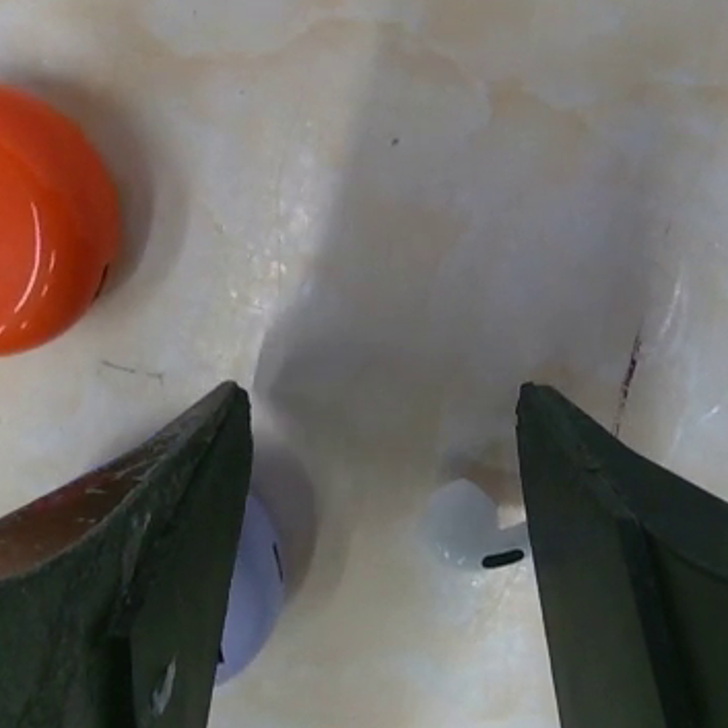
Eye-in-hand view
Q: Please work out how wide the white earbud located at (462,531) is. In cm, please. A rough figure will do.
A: 2 cm.
